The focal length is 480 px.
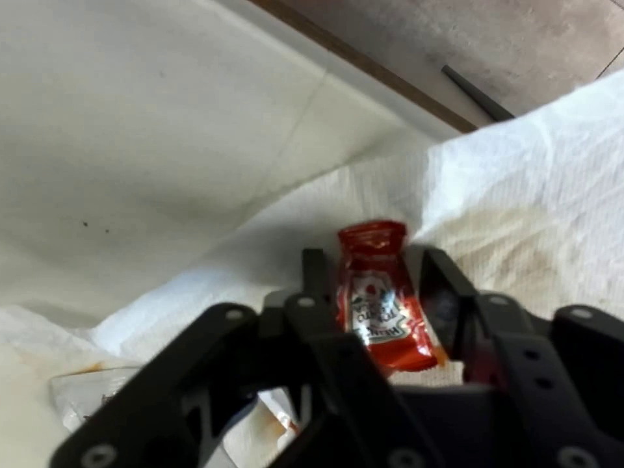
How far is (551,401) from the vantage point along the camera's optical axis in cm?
8.5

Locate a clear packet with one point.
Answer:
(93, 394)

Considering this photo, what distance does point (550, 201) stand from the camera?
15.9cm

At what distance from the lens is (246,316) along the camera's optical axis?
0.117 meters

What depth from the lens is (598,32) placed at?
909 mm

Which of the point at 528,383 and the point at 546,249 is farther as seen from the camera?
the point at 546,249

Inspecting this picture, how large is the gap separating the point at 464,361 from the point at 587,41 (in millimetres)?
987

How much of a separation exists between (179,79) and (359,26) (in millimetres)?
841

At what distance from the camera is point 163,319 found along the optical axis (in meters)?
0.184

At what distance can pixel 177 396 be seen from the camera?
89 millimetres

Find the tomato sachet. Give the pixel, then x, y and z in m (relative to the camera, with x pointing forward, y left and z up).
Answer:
(376, 306), at (0.167, -0.022, -0.025)

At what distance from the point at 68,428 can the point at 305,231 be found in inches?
5.70

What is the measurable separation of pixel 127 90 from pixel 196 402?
9.9 cm

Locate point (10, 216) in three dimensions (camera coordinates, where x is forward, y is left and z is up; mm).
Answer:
(167, 109, 6)

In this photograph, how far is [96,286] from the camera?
18.1cm

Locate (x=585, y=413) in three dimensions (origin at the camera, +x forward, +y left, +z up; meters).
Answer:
(0.082, -0.045, -0.030)

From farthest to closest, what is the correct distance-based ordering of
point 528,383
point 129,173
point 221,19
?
point 129,173, point 221,19, point 528,383

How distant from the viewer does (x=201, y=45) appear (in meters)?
0.138

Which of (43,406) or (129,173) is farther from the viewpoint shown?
(43,406)
